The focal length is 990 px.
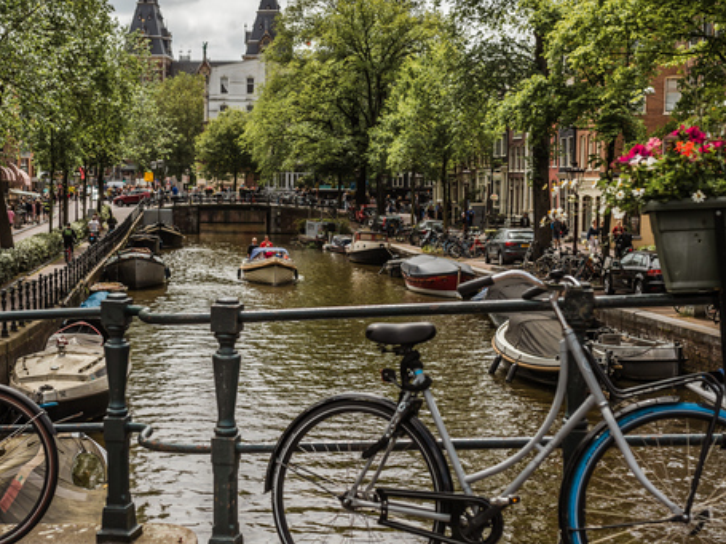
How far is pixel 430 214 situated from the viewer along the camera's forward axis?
73.7 m

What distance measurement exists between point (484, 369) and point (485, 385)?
165 centimetres

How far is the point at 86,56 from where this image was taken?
27.7m

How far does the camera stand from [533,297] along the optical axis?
426 centimetres

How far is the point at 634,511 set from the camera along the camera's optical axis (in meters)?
3.79

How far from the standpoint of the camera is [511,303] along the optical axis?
4.11 m

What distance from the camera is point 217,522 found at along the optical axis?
14.0 ft

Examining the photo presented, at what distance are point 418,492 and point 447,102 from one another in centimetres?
3630

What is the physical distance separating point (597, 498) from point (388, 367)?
1.01 meters

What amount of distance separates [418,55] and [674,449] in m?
54.4

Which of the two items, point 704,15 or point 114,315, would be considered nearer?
point 114,315

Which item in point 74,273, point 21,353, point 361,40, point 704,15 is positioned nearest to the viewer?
point 21,353

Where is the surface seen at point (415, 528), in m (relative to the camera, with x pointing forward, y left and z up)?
(3.98, -0.21, -1.03)

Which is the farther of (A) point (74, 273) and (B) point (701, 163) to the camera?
(A) point (74, 273)

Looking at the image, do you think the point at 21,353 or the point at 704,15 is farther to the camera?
the point at 704,15

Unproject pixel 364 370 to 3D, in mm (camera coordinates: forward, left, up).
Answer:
(21871, -33, -2188)

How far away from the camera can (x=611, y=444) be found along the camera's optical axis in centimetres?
374

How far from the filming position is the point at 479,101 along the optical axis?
3800 centimetres

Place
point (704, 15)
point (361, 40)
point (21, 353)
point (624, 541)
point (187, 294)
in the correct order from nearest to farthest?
point (624, 541) → point (21, 353) → point (704, 15) → point (187, 294) → point (361, 40)

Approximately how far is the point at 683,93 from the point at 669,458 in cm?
2122

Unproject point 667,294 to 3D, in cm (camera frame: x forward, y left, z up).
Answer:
(420, -128, -9)

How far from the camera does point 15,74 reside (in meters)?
20.8

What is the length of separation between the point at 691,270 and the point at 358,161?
62.8 m
